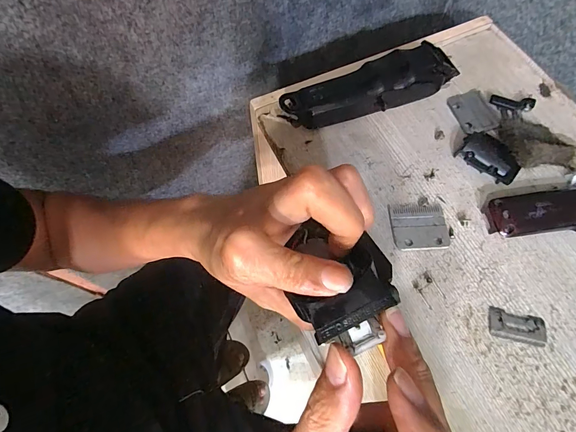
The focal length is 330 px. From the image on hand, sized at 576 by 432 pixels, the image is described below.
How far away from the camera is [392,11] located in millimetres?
505

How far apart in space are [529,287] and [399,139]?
16.7 cm

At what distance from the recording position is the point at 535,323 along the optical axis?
0.25 meters

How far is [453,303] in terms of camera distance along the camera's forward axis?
26.0 centimetres

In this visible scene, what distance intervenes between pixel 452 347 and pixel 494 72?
29.3cm

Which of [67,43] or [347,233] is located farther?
[67,43]

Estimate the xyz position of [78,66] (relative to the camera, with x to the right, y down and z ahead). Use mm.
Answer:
(-225, -160, 355)

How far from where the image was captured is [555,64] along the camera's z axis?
0.37m

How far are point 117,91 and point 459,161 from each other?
1.290ft

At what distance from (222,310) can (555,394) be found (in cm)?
49.1

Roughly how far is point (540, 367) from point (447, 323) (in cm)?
6.9

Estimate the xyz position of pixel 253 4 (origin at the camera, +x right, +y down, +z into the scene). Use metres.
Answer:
(-0.041, -0.248, 0.388)

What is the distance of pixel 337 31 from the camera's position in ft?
1.60

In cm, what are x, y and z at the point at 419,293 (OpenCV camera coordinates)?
(10.4, 6.1, 26.1)

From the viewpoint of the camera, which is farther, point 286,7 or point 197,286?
point 197,286

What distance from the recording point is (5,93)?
0.34 meters

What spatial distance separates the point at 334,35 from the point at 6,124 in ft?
1.43

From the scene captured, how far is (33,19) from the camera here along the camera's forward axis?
0.30 meters

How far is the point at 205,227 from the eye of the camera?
225 mm

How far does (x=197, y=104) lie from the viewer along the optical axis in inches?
18.93

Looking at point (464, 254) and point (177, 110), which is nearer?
point (464, 254)

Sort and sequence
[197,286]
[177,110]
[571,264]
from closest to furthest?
[571,264], [177,110], [197,286]

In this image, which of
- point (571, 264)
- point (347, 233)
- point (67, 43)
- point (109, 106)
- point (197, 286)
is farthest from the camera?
point (197, 286)
